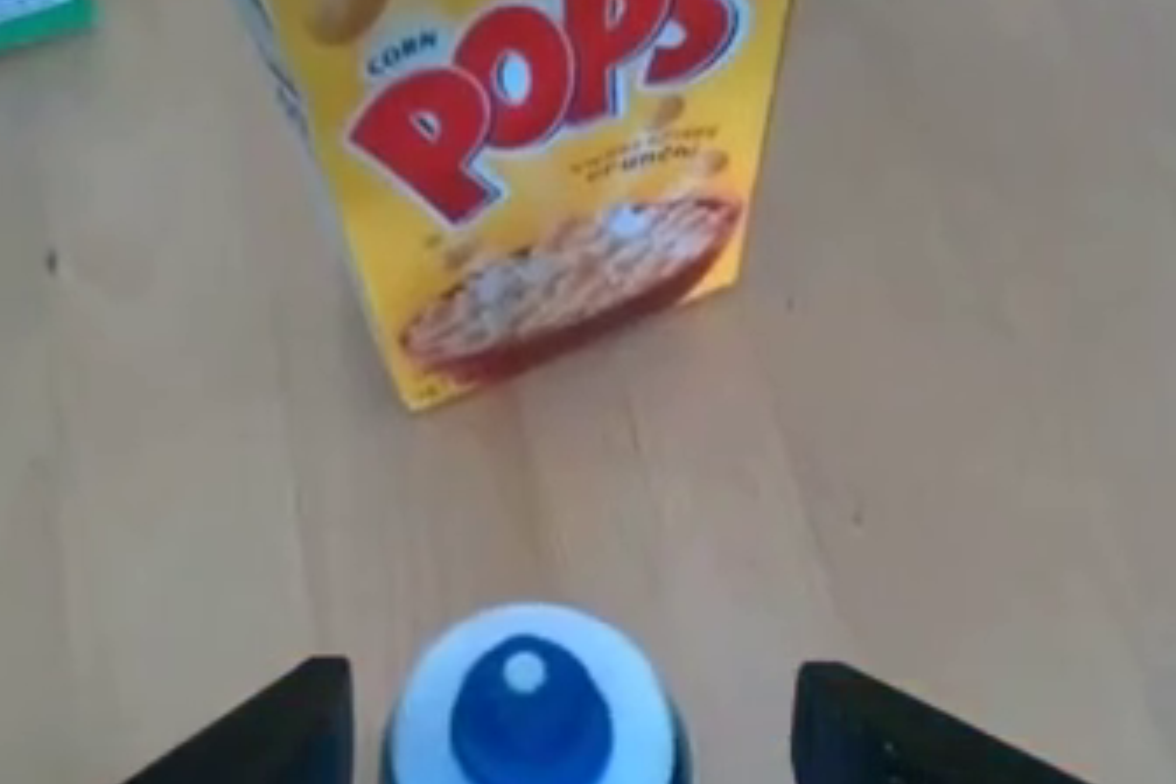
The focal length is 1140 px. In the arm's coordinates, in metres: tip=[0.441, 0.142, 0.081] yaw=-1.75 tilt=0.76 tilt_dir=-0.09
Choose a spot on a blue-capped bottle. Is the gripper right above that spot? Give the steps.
Blue-capped bottle: pixel (537, 764)
Where the gripper would land: (587, 711)
Error right in the picture ~ -0.005 m
Error up in the picture ~ -0.006 m
Picture right, in the arm's axes = (cos(yaw), sin(yaw)) = (cos(-1.75), sin(-1.75)) = (-0.178, -0.984)
Picture up, in the arm's axes = (-sin(yaw), cos(yaw)) = (0.984, -0.178)
Move = error right * picture right + error up * picture up = -0.005 * (-0.178, -0.984) + (-0.006) * (0.984, -0.178) = (-0.005, 0.006) m
Target = tip + move = (0.441, 0.142) + (-0.005, 0.006) = (0.436, 0.148) m
Distance to move = sqrt((-0.005)**2 + 0.006**2) = 0.008 m
Lined up (within 0.02 m)? 0.008 < 0.02, so yes
